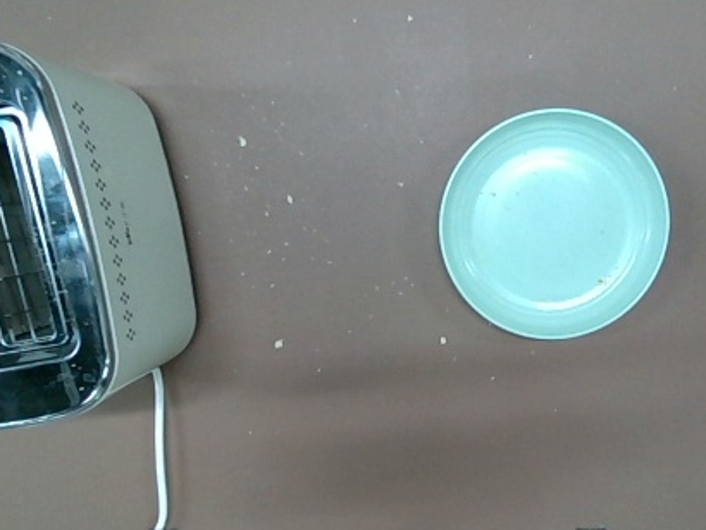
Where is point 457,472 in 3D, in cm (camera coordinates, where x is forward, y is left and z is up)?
(61.8, -9.9, -19.7)

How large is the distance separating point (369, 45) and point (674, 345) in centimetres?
38.3

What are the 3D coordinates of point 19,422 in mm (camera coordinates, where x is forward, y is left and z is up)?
(464, 221, -106)

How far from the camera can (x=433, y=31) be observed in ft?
1.899

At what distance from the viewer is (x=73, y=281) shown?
446 millimetres

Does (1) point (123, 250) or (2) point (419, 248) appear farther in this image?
(2) point (419, 248)

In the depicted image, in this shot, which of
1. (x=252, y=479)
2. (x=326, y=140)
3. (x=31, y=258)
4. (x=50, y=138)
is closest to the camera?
(x=50, y=138)

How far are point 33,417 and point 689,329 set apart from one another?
0.533m

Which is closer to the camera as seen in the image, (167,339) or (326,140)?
(167,339)

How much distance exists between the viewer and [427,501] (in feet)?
2.049

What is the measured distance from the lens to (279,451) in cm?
63.6

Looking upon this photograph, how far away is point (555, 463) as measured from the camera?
606 mm

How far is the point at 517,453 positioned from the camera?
60.9 cm

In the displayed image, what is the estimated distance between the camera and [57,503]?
26.28 inches

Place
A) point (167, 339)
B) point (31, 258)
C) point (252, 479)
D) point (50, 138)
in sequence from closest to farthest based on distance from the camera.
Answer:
point (50, 138), point (31, 258), point (167, 339), point (252, 479)

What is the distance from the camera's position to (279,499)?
25.26 inches

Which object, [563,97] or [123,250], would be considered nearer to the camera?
[123,250]

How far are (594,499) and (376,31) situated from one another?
1.554ft

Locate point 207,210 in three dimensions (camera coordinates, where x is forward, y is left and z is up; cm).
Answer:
(61.9, 12.9, 4.8)

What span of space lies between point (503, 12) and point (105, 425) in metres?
0.525

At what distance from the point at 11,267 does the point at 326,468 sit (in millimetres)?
322

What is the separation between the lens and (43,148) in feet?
1.440

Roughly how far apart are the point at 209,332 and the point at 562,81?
38.9 centimetres
